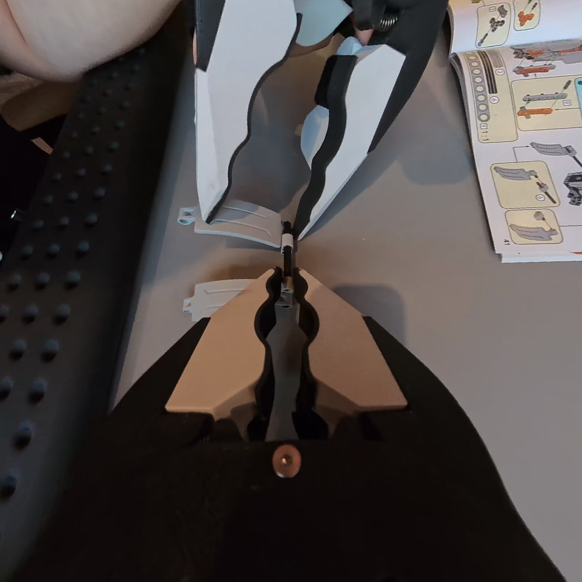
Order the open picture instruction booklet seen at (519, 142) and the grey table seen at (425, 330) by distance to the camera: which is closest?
the grey table
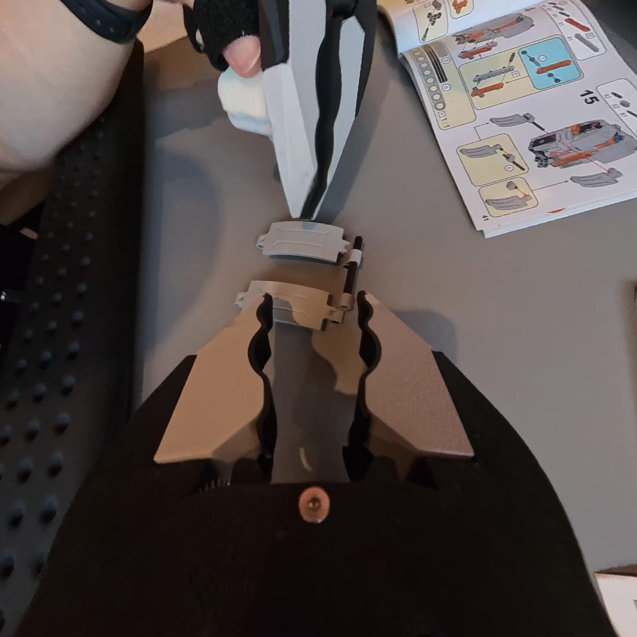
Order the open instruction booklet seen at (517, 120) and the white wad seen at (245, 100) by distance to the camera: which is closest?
the white wad
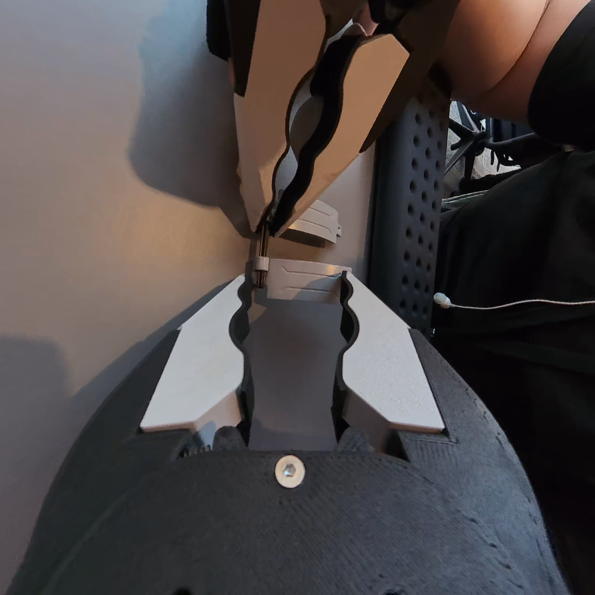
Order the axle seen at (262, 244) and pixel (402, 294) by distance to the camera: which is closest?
the axle seen at (262, 244)
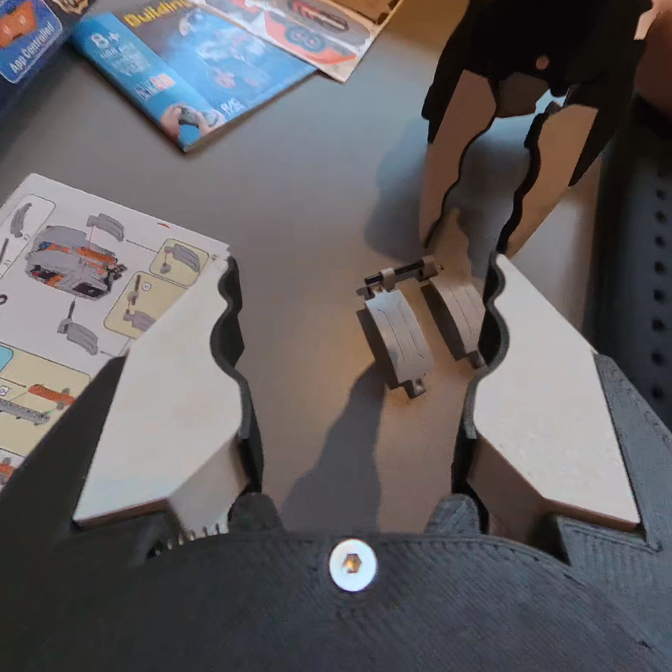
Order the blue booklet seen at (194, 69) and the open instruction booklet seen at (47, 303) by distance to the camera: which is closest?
the open instruction booklet
